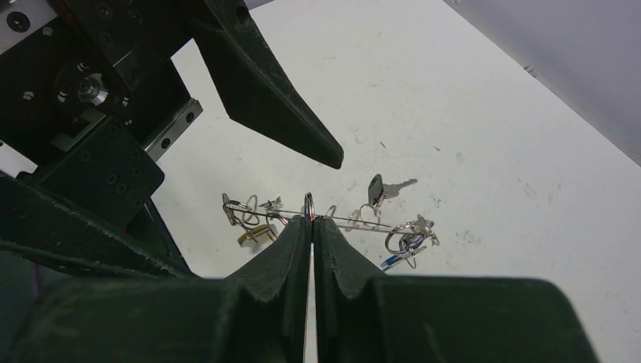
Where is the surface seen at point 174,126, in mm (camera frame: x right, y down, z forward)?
(-76, -29, 173)

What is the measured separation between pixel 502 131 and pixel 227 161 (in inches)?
18.63

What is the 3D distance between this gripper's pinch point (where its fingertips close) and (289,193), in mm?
344

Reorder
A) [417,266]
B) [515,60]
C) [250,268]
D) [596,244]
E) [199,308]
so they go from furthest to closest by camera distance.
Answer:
1. [515,60]
2. [596,244]
3. [417,266]
4. [250,268]
5. [199,308]

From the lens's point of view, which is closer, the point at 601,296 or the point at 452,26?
the point at 601,296

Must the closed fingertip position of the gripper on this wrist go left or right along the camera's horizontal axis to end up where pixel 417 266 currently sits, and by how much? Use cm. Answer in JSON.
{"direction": "right", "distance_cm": 14.2}

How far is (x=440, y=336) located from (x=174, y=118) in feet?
0.57

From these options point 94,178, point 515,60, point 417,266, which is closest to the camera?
point 94,178

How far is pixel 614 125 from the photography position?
23.56 inches

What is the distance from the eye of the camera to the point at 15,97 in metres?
0.12

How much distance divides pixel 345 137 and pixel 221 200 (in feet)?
0.72

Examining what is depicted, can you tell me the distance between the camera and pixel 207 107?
54.8cm

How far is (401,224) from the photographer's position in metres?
0.48

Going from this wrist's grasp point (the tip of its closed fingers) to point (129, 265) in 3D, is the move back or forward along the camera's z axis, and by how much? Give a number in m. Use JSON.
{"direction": "back", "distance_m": 0.039}

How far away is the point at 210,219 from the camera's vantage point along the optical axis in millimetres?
465

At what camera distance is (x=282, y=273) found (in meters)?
0.08

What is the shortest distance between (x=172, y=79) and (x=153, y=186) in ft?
0.18

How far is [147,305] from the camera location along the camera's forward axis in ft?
0.11

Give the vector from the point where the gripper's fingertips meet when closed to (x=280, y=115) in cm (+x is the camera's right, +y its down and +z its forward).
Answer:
(-1.5, -5.0, 0.9)

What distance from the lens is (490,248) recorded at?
47.9 cm

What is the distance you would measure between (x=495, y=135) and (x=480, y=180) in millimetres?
100

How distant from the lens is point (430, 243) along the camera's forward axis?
47.5 cm

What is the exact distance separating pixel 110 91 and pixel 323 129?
0.10 m

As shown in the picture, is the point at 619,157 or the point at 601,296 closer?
the point at 601,296

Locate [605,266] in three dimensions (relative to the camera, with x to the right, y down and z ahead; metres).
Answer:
(0.426, 0.127, 0.481)

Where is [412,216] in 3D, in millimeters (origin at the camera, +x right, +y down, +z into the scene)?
(141, 53, 491)
